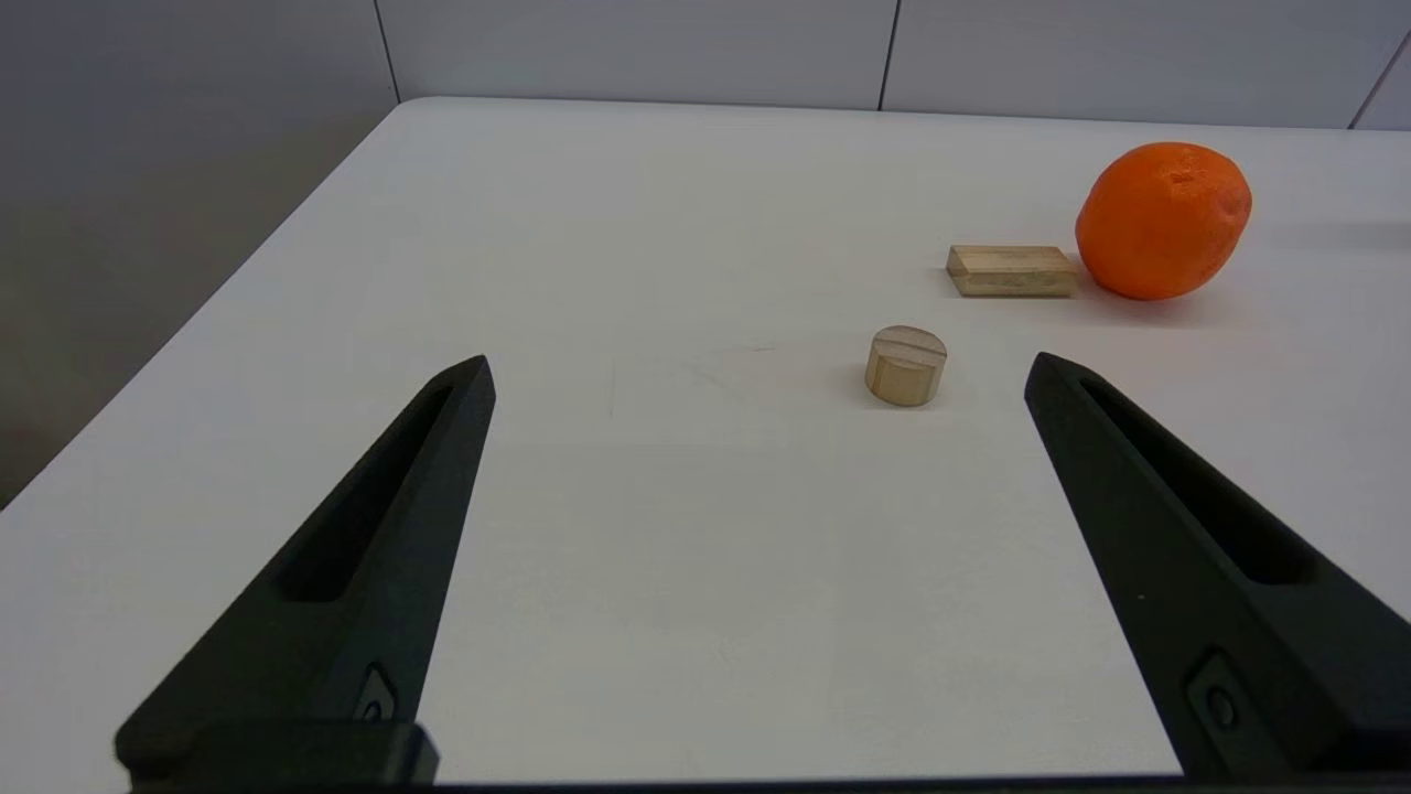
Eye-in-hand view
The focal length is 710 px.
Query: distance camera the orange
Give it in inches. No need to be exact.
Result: 13 in
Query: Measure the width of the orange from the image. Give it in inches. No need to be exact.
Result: 3 in
